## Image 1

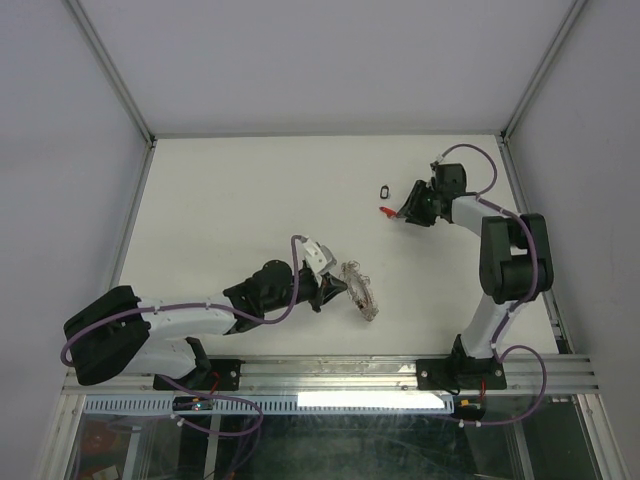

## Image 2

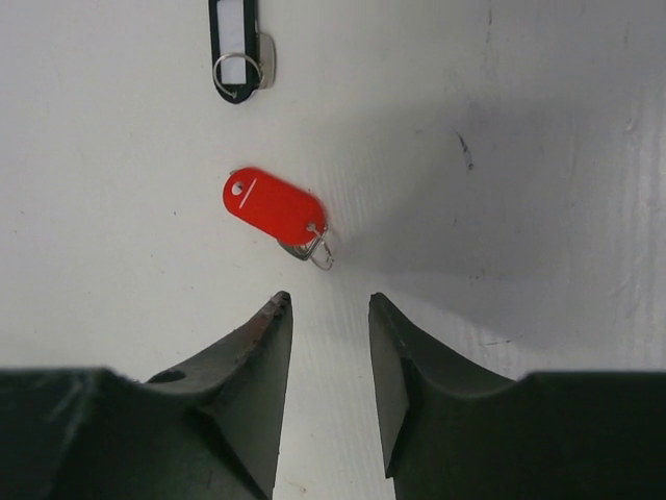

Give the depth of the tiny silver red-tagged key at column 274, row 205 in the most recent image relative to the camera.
about 16.8cm
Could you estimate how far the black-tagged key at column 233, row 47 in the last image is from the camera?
about 15.5cm
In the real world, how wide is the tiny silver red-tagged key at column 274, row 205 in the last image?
about 2.3cm
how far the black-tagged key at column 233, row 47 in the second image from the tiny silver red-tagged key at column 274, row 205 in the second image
about 6.3cm
